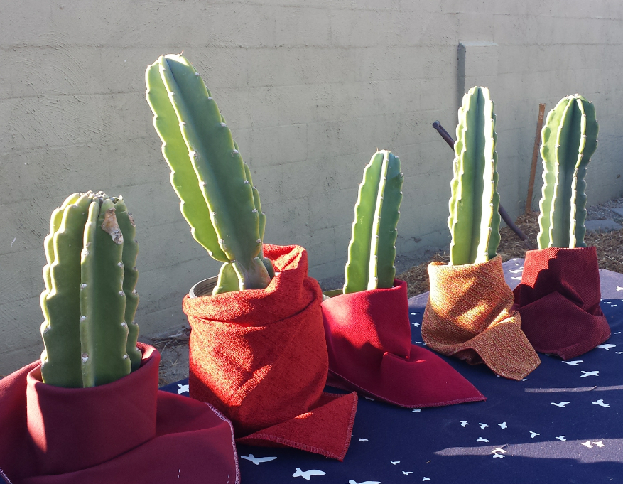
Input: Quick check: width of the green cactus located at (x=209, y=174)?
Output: roughly 83 mm
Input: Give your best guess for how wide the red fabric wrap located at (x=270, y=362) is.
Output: roughly 208 mm
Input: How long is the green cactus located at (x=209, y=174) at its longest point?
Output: roughly 291 mm
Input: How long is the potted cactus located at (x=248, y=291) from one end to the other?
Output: roughly 490 mm
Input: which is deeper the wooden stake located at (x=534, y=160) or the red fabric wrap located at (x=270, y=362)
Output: the wooden stake
